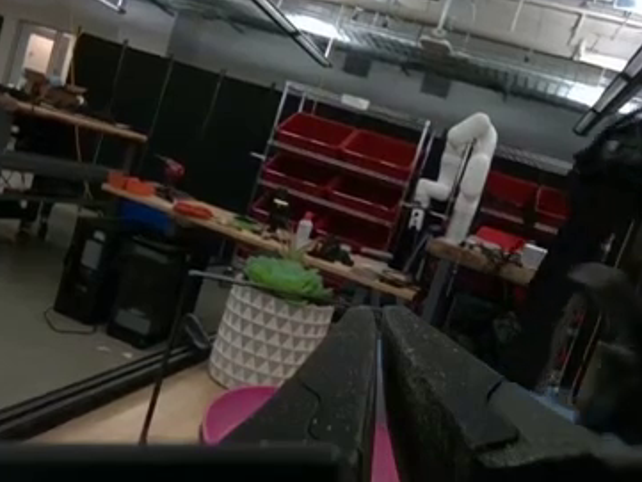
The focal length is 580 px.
**Question:** Which is nearer in depth, pixel (89,255) or pixel (537,121)? Use a full sentence.
**Answer:** Comparing how far pixel (89,255) and pixel (537,121) are from the camera, the nearer is pixel (89,255).

**Question:** Which is nearer in depth, pixel (504,424) or pixel (568,273)? Use a full sentence.
**Answer:** Comparing how far pixel (504,424) and pixel (568,273) are from the camera, the nearer is pixel (504,424).

**Question:** Which is nearer in depth, pixel (48,347) or pixel (178,2)? Use a full sentence.
**Answer:** Comparing how far pixel (48,347) and pixel (178,2) are from the camera, the nearer is pixel (48,347).

**Question:** What is the depth value of pixel (120,160)? Use a full sentence.
**Answer:** In camera coordinates, pixel (120,160) has a depth of 3.85 metres.

